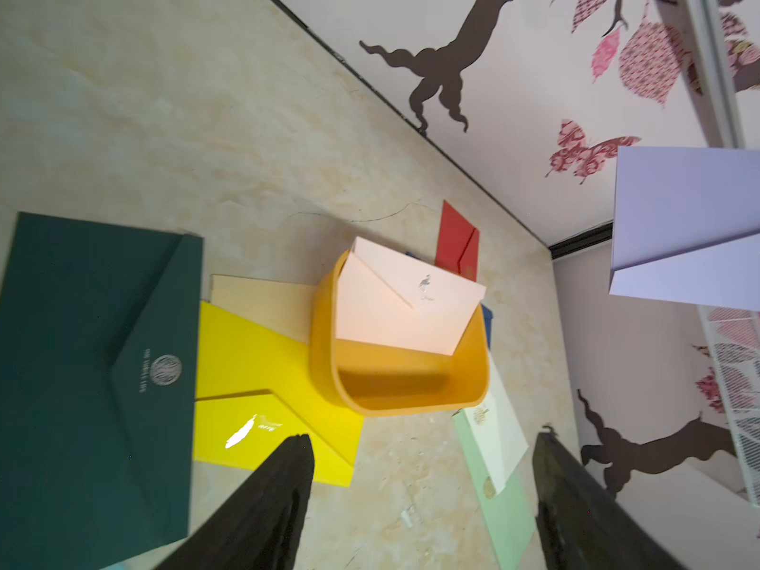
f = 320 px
Determine how far the end effector tips are from the dark green envelope at (75, 479).
Approx. 25.4 cm.
The lilac envelope at (736, 226) is the target. How far do I shift sideways and vertically to align?
Right 22.1 cm / up 1.6 cm.
Give the along-axis distance from the fingertip plane to the lilac envelope at (736, 226).
Approx. 14.7 cm.
How far must the fingertips go to be at the pink envelope at (404, 303)?
Approx. 27.8 cm.
